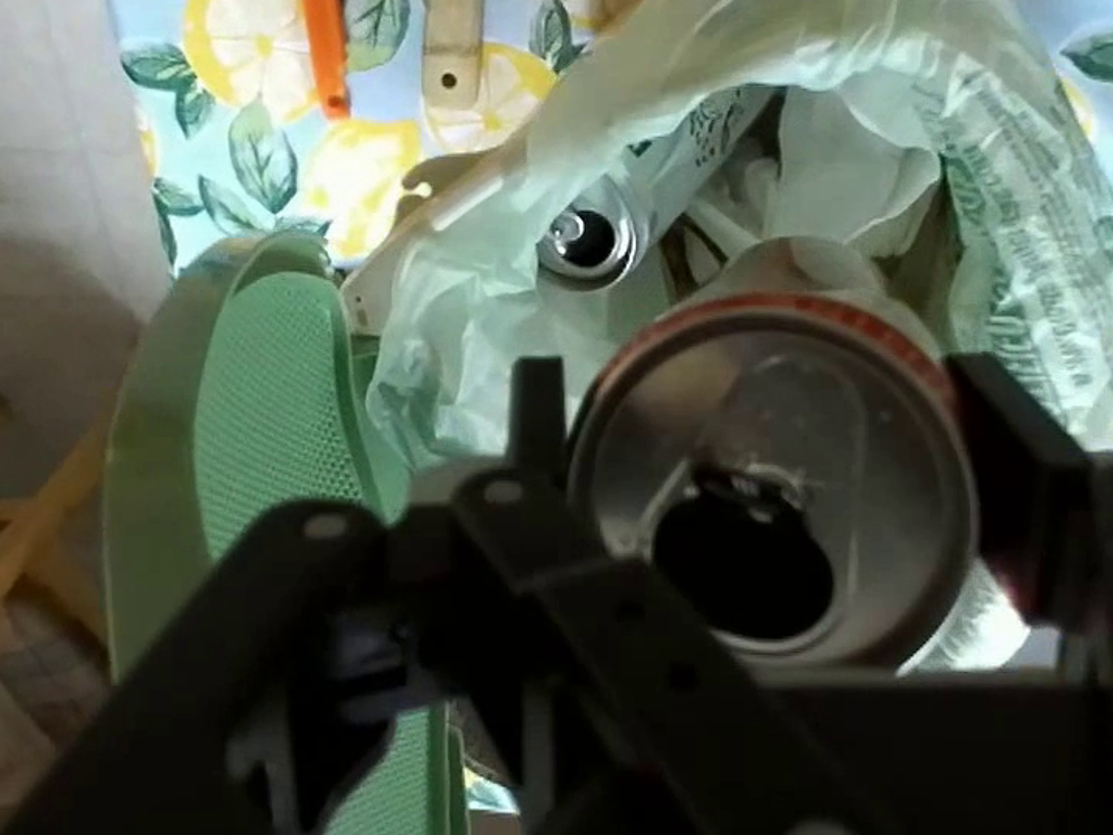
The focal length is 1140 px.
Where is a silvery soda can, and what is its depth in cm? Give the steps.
Pixel: (770, 475)
Edge pixels: (661, 318), (941, 636)
Apparent span = √((941 − 661)² + (636 − 318)²) = 424 px
Physical span ≈ 5.5 cm
Depth = focal length × physical span / apparent span = 1140 × 5.5 / 424 = 14.8 cm
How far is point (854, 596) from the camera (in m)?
0.151
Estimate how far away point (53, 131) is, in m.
1.538
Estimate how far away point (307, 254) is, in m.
0.296
